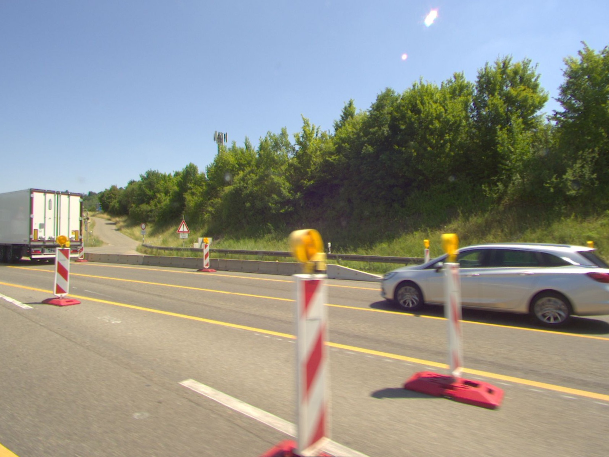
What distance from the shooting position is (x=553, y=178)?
19053mm

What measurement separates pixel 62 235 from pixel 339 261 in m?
15.3

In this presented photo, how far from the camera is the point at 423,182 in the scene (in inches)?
1032

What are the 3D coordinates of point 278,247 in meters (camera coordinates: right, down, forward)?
(-1.90, 1.36, 27.36)

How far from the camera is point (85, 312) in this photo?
7.77m

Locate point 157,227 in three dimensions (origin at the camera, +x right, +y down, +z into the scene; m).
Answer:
(-26.51, -0.08, 67.89)

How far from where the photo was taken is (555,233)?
17569 millimetres

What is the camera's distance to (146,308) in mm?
8197

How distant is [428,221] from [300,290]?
566 inches

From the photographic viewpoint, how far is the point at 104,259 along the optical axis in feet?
78.4

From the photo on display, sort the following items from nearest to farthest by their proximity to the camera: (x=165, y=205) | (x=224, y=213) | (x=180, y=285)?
(x=180, y=285) < (x=224, y=213) < (x=165, y=205)

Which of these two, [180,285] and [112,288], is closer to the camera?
[112,288]

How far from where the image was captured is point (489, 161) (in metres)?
22.6

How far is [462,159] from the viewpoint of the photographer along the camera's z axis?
77.9 feet

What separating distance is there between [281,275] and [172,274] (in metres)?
4.64

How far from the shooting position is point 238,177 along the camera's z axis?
3816cm

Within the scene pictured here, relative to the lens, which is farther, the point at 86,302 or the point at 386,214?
the point at 386,214

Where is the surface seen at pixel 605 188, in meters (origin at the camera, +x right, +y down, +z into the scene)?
(15.20, -1.95, 18.60)

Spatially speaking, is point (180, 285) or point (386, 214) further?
point (386, 214)

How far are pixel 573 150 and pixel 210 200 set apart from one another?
39.8 meters

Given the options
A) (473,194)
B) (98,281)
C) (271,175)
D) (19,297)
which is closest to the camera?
(19,297)

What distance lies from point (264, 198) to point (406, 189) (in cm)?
1336

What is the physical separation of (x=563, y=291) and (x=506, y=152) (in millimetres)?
16294
